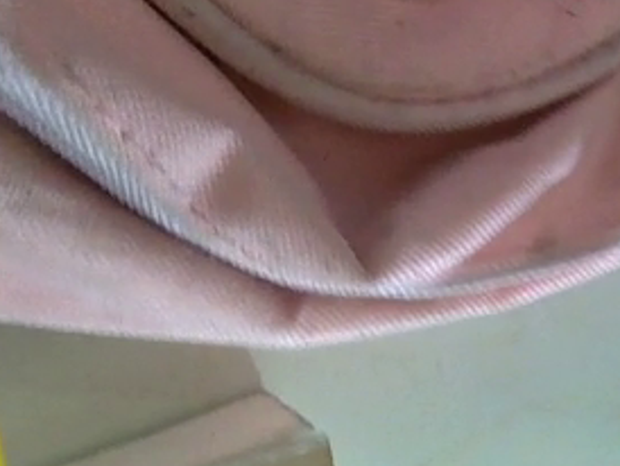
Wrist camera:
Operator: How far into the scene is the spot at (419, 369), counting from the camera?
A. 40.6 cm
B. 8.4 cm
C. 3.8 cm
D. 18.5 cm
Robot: D.
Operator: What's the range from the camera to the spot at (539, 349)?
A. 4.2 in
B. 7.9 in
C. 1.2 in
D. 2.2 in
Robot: B.
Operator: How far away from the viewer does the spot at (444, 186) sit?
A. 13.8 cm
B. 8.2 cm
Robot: A.
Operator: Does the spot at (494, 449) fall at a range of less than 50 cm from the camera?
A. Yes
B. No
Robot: A.
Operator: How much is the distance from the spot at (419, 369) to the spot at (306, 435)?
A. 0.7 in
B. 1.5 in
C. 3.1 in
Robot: B.
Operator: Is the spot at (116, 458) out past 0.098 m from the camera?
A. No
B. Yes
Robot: B.
